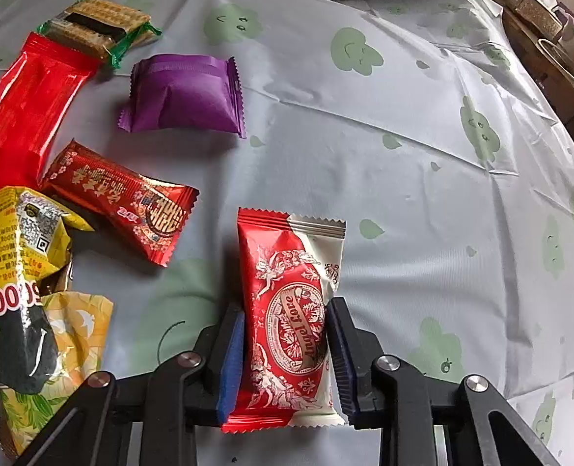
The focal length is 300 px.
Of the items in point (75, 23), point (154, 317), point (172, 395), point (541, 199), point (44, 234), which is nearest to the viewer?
point (172, 395)

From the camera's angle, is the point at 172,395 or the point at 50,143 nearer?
the point at 172,395

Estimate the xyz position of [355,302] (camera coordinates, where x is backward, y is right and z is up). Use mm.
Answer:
(-134, 32, -32)

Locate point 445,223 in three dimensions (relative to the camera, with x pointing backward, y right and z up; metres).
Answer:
(-0.164, 0.096, 0.005)

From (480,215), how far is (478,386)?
0.484 ft

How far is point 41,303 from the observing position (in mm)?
76

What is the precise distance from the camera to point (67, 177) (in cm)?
10.7

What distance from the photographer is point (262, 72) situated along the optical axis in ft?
0.571

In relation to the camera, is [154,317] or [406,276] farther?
[406,276]

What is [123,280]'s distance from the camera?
0.113m

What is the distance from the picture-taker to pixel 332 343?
0.100m

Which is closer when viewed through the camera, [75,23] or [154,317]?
[154,317]

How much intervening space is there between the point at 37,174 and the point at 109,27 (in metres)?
0.113

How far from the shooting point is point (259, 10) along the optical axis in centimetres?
20.2

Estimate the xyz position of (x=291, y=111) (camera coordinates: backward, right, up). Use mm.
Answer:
(-167, 3, 71)

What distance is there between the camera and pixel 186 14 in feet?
0.599

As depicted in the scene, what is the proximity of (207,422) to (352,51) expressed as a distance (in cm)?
25.0

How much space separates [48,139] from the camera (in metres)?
0.115

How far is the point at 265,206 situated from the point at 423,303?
3.71 inches

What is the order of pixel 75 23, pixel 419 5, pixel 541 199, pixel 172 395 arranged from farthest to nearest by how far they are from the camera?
pixel 419 5 > pixel 541 199 > pixel 75 23 > pixel 172 395

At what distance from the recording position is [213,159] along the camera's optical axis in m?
0.144

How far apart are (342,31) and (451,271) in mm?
211
